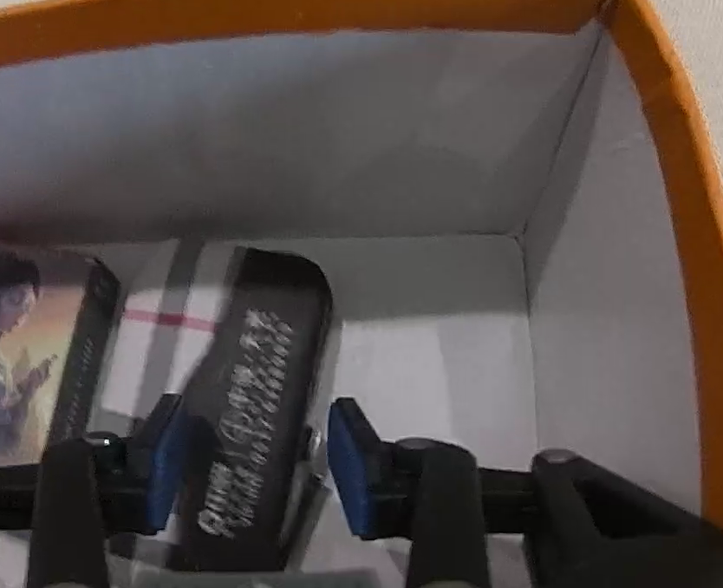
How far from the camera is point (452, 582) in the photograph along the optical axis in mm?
63

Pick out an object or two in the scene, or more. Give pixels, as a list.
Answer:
- orange box [679, 160]

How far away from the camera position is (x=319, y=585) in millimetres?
60

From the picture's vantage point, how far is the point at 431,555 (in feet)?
0.224

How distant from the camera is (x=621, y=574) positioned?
0.062m
